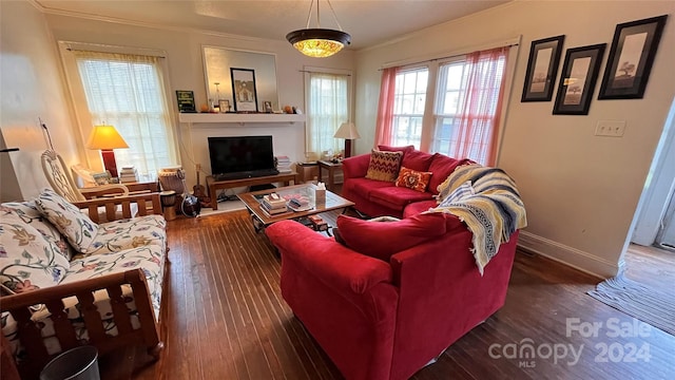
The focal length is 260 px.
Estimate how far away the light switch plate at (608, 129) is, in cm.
218.6
